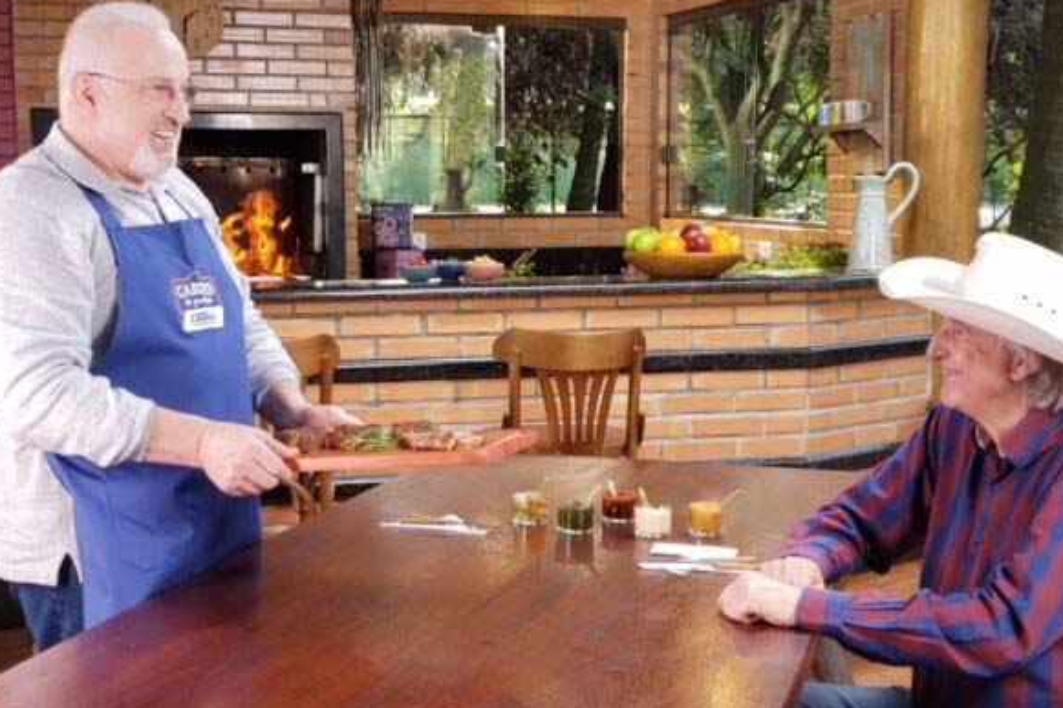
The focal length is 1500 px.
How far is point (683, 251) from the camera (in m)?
4.898
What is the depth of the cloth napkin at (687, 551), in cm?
246.1
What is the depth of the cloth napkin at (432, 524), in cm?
261.7
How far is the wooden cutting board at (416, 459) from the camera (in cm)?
221.3
